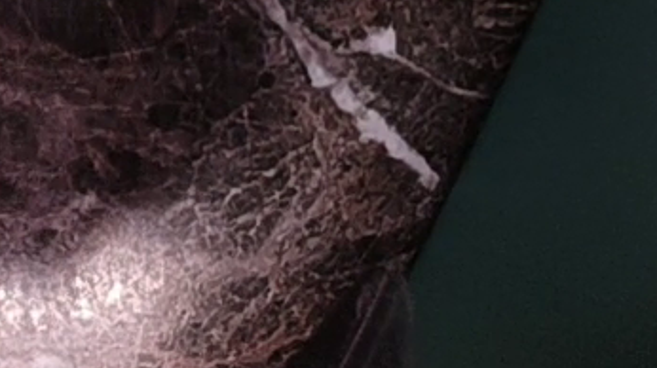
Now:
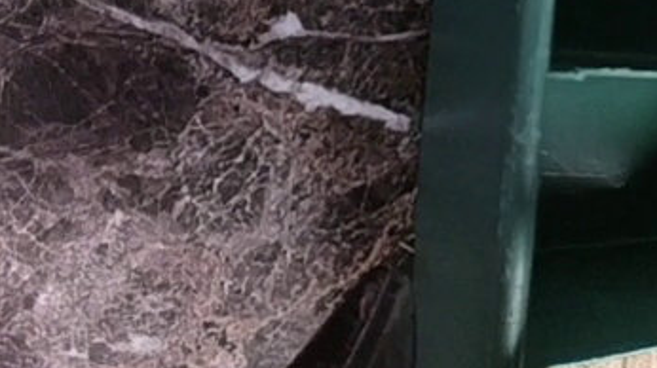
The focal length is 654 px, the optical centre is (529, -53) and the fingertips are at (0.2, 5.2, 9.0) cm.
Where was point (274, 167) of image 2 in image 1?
[301, 193]
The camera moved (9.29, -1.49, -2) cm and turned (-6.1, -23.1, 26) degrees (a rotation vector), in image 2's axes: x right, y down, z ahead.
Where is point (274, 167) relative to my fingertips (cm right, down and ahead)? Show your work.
Same point in image 1: (301, 193)
Lens distortion: noticeable, but triangulation still works here
With the camera's turn undone = (301, 193) rotated by (6.1, 23.1, -26) degrees = (675, 125)
Disparity in x = 675 − 274 = 401 px
Pixels from centre = 675 − 529 = 146 px
Depth = (focal length × move right − pixels from centre × move ahead) / disparity = (654 × 9.29 − 146 × (-2)) / 401 = (6075.66 − (-292)) / 401 = 6367.66 / 401 = 15.9 cm
Right of the camera ≈ -6.8 cm
Down from the camera ≈ 5.9 cm
From the fingertips = (right, down, depth) − fingertips = (-6.8, 5.9, 15.9) − (0.2, 5.2, 9.0) = (-7.0, 0.7, 6.9) cm
Between the fingers? no
